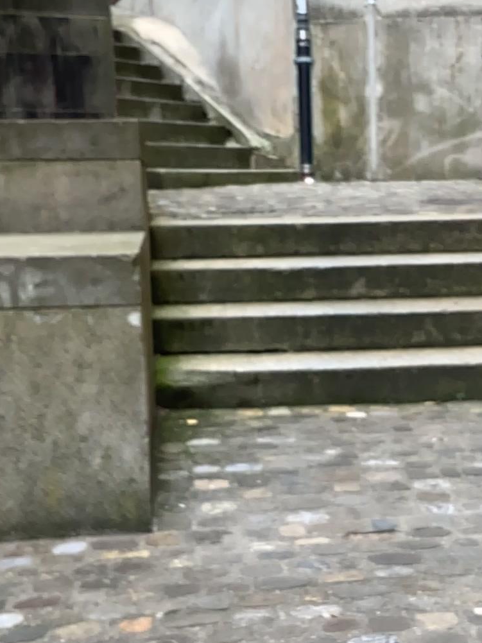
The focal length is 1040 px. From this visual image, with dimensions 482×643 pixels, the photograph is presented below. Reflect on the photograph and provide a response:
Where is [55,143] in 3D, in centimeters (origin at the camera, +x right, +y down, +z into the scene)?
(-58, -55, 332)

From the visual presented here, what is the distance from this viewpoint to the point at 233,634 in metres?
1.89

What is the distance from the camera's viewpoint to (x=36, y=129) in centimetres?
334

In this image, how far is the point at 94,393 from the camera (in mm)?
2423

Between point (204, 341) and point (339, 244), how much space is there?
2.92ft

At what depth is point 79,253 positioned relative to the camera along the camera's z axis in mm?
2375

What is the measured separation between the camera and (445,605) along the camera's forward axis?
1.98m

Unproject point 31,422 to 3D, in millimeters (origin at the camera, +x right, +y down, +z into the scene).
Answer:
(-479, 233, 2415)

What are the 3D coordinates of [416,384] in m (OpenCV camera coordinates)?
(0.65, 0.23, 3.79)

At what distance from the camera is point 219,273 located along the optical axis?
4.30m

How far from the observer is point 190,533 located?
2.44 m

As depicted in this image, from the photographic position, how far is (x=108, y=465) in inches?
96.6

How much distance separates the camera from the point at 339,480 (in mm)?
2809
